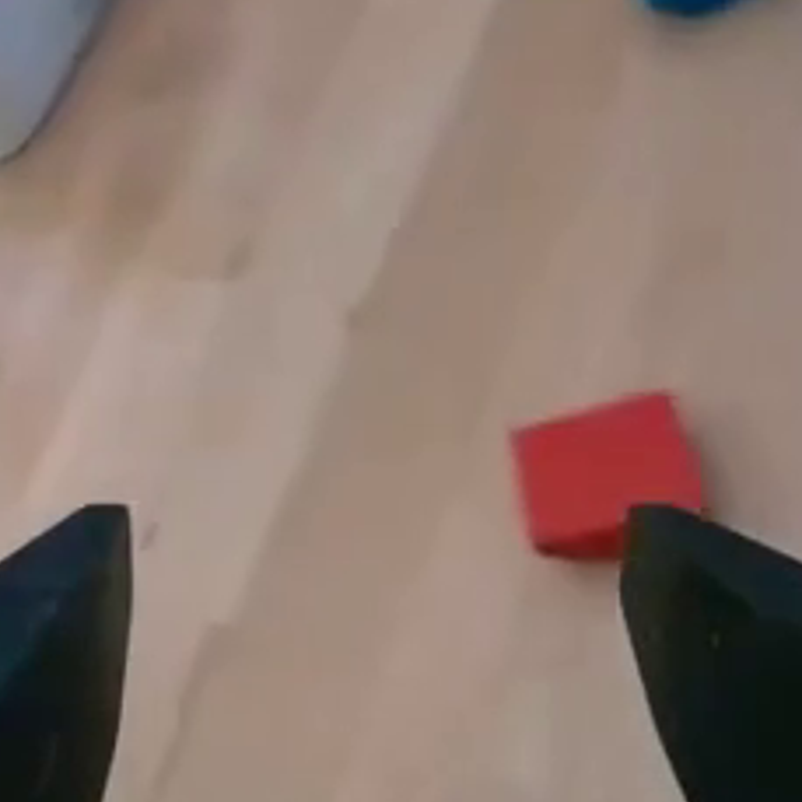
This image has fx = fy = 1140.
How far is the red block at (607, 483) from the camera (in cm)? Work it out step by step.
Real span ≈ 3.8 cm
Edge pixels: (524, 507), (696, 458)
Span in the image = √((696 - 524)² + (507 - 458)²) = 179 px
Depth = focal length × real span / span in the image = 1140 × 3.8 / 179 = 24.2 cm
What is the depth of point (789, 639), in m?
0.076
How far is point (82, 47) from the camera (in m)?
0.455
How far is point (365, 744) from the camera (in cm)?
27.3
